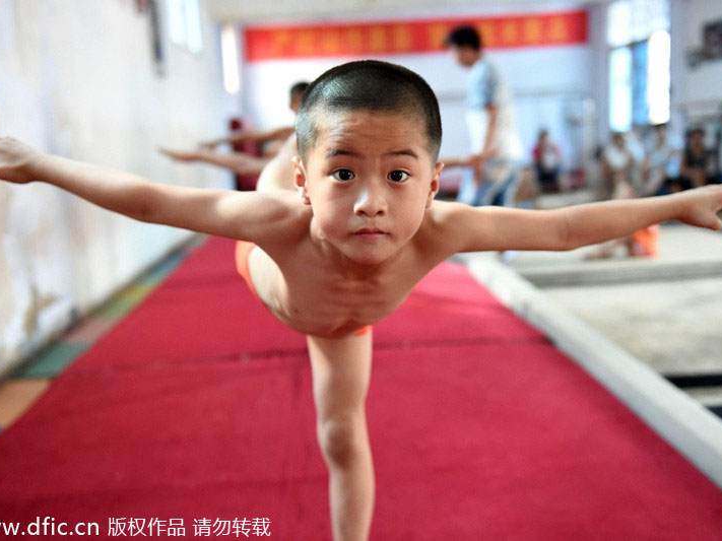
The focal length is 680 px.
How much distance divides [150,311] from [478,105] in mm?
2241

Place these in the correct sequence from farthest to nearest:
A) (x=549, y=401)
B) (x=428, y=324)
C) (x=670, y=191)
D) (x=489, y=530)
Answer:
(x=670, y=191), (x=428, y=324), (x=549, y=401), (x=489, y=530)

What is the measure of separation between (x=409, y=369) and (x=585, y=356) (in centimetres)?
66

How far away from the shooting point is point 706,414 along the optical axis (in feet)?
6.25

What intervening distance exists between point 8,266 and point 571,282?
3.31 m

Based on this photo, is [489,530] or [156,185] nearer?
[156,185]

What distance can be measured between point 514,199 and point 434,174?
7305 mm

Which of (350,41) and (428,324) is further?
(350,41)

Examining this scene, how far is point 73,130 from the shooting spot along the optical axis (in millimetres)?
3734

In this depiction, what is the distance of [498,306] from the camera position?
3.52 m

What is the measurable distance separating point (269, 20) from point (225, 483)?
928 centimetres

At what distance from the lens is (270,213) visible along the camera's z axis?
3.97 ft

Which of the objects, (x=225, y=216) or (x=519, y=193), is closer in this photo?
(x=225, y=216)

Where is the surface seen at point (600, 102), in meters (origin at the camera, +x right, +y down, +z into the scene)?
(4.07, -2.86, 11.49)

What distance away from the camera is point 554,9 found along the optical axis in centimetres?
1130

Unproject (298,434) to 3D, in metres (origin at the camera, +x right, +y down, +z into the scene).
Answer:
(-0.19, 0.49, 2.03)

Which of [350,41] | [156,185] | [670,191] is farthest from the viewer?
[350,41]

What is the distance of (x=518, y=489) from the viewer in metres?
1.70

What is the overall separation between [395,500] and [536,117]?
10.8 m

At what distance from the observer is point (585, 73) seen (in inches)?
456

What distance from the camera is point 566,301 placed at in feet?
13.1

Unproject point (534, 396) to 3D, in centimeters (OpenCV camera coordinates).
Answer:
(59, 43, 229)

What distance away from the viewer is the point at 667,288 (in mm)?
4183
